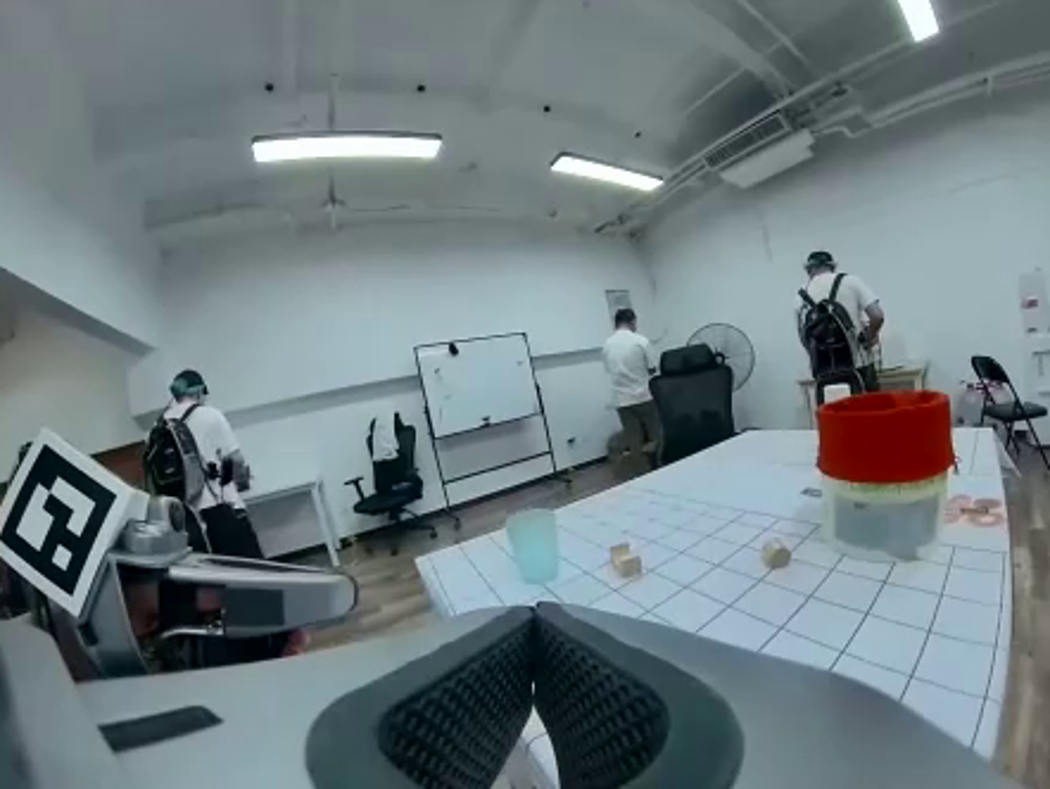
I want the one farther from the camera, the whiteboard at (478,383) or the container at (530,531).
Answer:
The whiteboard
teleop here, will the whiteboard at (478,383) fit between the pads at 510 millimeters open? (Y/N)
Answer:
N
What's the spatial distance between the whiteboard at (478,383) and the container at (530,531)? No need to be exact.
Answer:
Roughly 315 centimeters
